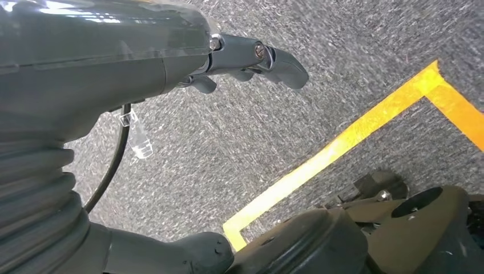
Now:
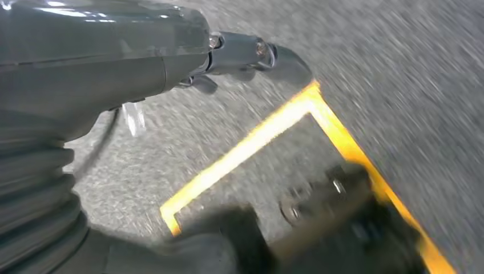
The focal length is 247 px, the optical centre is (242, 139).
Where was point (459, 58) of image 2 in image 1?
out of view
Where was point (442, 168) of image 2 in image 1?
out of view
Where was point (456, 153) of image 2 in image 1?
out of view
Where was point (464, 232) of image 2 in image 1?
out of view
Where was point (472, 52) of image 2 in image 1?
out of view
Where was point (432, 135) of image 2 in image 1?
out of view
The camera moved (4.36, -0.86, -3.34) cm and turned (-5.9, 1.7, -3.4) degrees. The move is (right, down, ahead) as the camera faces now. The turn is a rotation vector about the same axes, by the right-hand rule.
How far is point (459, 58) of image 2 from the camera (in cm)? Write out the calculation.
In image 1: out of view, so can't triangulate
Depth by eye ≈ 35.8 cm
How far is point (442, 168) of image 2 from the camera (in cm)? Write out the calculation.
In image 1: out of view, so can't triangulate
Depth by eye ≈ 38.1 cm
